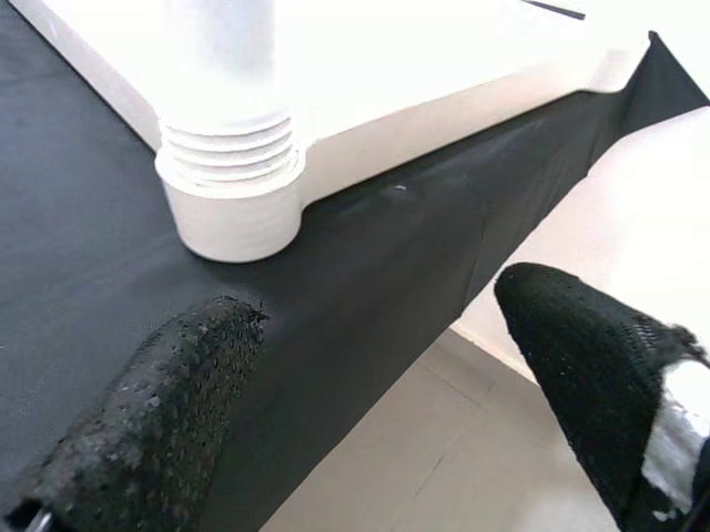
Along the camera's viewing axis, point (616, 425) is 6.8 cm out.
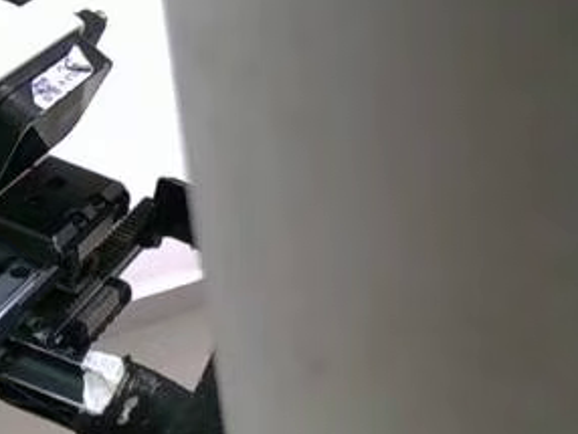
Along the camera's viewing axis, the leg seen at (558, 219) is 4.2 cm out.
